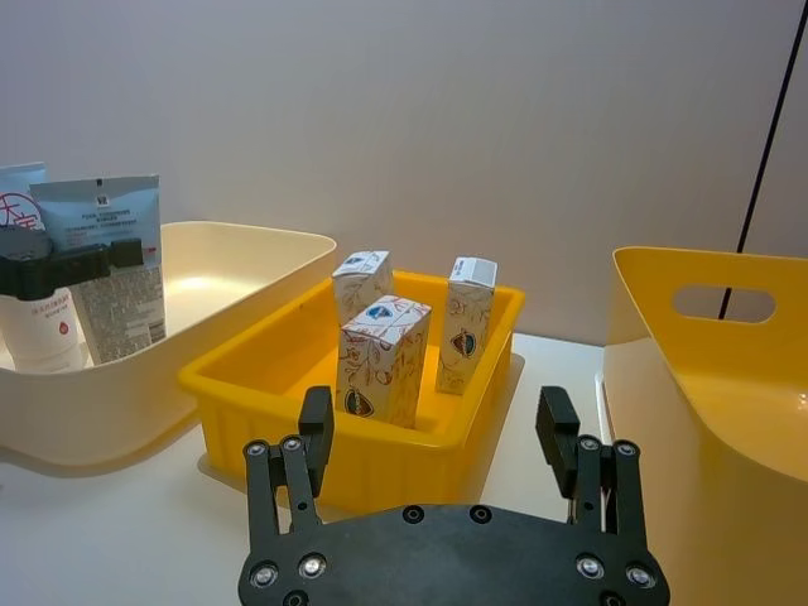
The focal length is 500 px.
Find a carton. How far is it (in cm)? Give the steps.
Position in the image: (472, 278)
Edges: (457, 392), (475, 257)
Apparent span = sqrt((475 - 457)^2 + (392 - 257)^2) = 136 px
Actual span: about 11.1 cm
Distance from the camera = focal length * actual span / apparent span = 500 * 11.1 / 136 = 40.8 cm
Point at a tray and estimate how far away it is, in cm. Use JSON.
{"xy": [438, 461], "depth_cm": 25.2}
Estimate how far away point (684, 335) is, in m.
0.436
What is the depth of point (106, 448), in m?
0.316
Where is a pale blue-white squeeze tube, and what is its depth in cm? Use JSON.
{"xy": [89, 211], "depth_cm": 33.2}
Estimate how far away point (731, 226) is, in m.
0.430
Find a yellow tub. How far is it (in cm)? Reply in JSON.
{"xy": [708, 392], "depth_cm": 42.7}
